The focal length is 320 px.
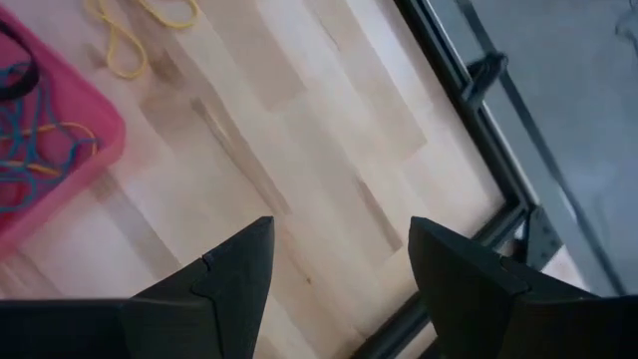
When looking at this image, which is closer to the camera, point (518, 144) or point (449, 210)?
point (449, 210)

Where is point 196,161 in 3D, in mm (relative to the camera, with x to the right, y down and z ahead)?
(-100, -15, 269)

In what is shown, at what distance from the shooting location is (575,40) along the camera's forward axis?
1.754 m

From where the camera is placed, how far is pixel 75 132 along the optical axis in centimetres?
23.9

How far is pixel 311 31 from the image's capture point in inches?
12.21

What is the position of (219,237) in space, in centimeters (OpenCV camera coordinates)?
(-8.2, 4.9, 27.2)

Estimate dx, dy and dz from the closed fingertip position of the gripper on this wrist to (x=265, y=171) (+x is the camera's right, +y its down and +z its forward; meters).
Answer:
(-0.056, -0.025, 0.179)

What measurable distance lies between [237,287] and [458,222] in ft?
1.100

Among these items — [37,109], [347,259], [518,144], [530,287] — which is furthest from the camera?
[518,144]

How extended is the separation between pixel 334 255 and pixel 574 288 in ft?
0.819

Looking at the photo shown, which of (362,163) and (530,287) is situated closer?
(530,287)

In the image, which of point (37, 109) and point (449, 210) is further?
point (449, 210)

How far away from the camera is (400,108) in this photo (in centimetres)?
33.9

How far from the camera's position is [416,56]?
1.145 ft

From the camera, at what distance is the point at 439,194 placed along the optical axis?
0.349m

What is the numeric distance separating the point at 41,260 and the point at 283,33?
26.5cm

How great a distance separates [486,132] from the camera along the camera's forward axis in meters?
0.356

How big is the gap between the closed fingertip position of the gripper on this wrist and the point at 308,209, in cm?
19.1

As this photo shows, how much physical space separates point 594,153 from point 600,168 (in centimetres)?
9.0

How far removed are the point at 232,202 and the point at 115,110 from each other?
116mm

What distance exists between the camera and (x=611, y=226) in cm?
174.8

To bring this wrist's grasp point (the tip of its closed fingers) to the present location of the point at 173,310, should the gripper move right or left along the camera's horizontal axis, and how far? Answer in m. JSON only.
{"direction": "left", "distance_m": 0.030}

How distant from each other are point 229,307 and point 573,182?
2109 millimetres

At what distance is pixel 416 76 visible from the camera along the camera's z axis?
348 mm

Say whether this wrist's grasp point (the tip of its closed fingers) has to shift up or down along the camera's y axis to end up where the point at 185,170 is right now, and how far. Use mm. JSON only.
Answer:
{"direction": "up", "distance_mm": 26}

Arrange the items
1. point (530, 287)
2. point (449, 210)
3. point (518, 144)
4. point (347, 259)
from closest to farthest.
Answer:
point (530, 287) → point (347, 259) → point (449, 210) → point (518, 144)

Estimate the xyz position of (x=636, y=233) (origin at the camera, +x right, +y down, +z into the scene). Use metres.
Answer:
(1.800, 0.310, 1.809)
